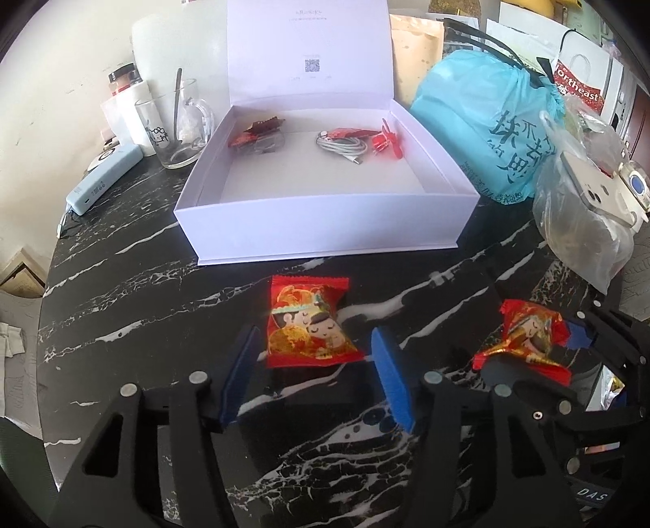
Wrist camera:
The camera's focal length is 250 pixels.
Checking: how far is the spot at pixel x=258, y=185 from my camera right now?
The scene depth at the spot at pixel x=258, y=185 is 247 millimetres.
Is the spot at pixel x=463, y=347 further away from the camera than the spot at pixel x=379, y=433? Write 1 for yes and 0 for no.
1
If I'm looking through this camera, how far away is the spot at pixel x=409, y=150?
Seen from the camera, the spot at pixel x=409, y=150 lies at a depth of 263 millimetres.
